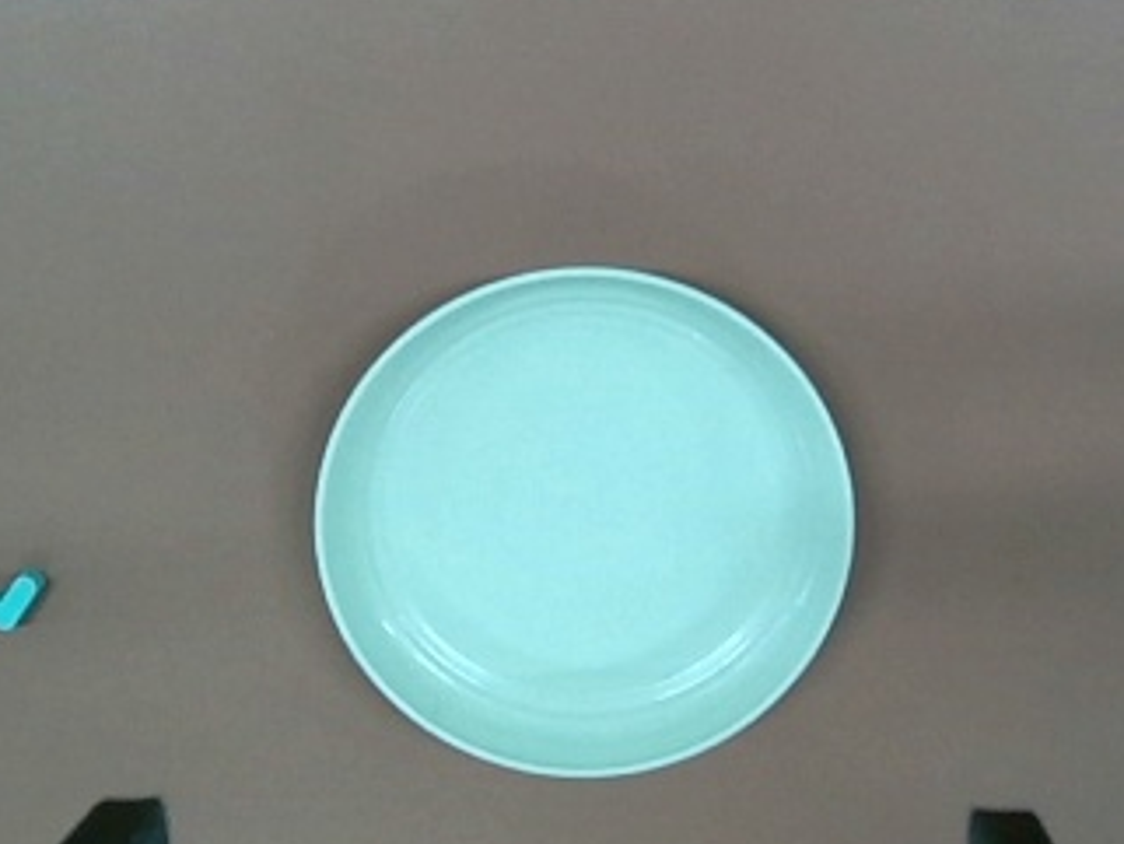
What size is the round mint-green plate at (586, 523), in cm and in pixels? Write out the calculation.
Physical size ~ 19.7 cm
Opposite edges: (316, 523), (852, 523)
Apparent size = 852 - 316 = 536 px
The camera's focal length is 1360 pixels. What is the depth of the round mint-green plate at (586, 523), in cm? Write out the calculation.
Depth = focal length * physical size / apparent size = 1360 * 19.7 / 536 = 50.0 cm
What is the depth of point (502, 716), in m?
0.526
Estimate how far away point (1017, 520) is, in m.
0.528
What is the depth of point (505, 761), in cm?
52.0
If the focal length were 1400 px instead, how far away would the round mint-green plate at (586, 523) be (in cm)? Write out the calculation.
Depth = focal length * physical size / apparent size = 1400 * 19.7 / 536 = 51.5 cm
